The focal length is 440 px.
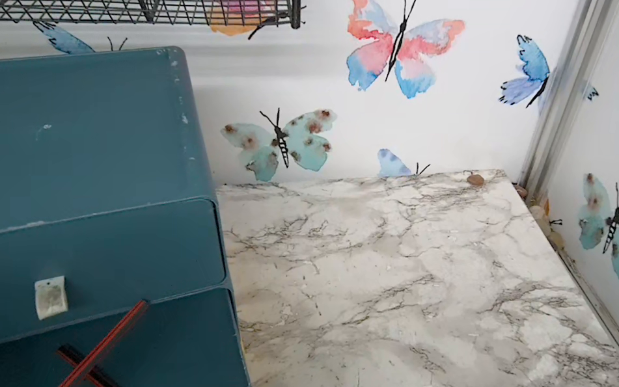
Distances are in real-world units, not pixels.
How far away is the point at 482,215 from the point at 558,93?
0.188 m

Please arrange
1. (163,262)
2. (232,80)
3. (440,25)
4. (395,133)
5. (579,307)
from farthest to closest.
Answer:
(395,133) > (232,80) > (440,25) > (579,307) > (163,262)

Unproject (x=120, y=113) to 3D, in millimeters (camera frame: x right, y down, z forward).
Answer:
(-128, -51, 328)

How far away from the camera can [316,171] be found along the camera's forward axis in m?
0.645

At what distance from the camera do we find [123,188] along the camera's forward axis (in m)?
0.266

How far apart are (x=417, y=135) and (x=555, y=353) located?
1.052ft

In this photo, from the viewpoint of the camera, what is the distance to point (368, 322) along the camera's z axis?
45.9cm

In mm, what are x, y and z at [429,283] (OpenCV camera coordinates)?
(142, 98, 496)

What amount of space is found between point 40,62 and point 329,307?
327mm

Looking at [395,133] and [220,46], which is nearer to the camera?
[220,46]

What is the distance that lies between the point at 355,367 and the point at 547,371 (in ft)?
0.636

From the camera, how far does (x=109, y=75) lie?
0.368 metres

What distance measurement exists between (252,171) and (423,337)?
0.328 meters

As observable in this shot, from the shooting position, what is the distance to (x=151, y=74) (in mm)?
369

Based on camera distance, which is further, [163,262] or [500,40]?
[500,40]

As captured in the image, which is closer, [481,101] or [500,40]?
[500,40]

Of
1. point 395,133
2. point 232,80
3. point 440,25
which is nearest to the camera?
point 440,25

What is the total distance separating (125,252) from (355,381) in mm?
248

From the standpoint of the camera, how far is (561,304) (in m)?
0.466

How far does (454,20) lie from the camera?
52.5 centimetres

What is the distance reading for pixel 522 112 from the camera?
0.599 metres

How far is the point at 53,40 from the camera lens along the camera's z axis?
20.74 inches

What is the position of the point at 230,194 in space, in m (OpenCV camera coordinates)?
(-0.103, 0.002, 0.618)
